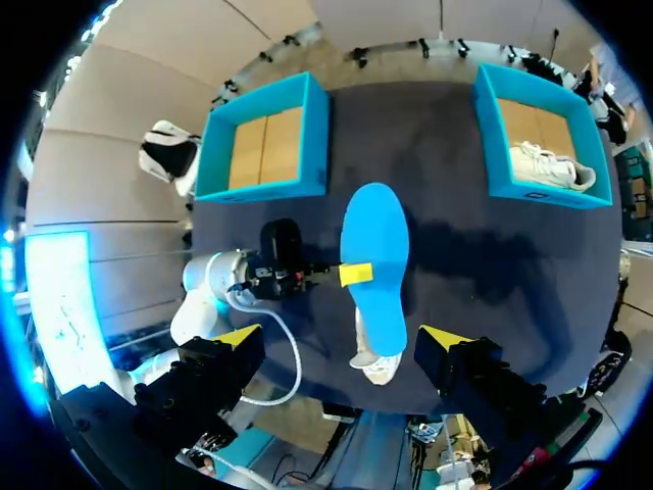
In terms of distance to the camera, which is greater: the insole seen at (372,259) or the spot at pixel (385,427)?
spot at pixel (385,427)
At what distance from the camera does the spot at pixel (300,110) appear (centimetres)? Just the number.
53.6
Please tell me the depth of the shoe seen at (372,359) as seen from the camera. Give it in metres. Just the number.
0.382
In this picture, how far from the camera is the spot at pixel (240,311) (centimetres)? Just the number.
66.2
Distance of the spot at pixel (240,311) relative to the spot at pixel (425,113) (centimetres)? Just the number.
82.7
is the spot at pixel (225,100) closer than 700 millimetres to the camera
no
